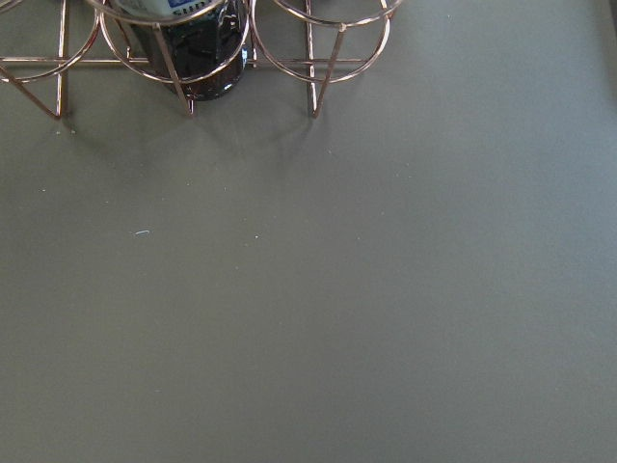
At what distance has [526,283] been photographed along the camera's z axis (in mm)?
332

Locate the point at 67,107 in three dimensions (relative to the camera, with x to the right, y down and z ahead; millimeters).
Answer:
(-168, -88, 312)

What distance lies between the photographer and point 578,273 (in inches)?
13.29

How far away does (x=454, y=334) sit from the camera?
0.320m

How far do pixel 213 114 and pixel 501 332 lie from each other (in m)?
0.261

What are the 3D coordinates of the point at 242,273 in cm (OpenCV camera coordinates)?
(-4.6, 2.7, 31.0)

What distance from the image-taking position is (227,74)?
0.300 metres

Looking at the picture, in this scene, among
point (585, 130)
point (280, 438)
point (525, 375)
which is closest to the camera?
point (280, 438)

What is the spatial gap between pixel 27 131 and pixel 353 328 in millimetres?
262

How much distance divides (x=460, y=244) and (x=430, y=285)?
38mm

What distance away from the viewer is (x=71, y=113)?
0.312 metres

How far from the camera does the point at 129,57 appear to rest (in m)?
0.317

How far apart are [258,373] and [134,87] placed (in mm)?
219

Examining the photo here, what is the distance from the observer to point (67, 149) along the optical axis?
0.308m

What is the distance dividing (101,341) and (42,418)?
5.8cm

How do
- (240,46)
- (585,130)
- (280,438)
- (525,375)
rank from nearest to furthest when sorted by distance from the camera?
(240,46)
(280,438)
(525,375)
(585,130)

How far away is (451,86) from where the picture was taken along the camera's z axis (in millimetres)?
348

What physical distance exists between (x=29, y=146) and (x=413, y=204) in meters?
0.272

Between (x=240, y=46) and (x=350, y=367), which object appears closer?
(x=240, y=46)

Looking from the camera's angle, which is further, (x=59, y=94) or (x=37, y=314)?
(x=59, y=94)

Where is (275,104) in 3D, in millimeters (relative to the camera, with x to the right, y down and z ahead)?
(-25, -95, 330)

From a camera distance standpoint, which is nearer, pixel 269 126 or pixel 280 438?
pixel 280 438

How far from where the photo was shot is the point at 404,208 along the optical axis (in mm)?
329
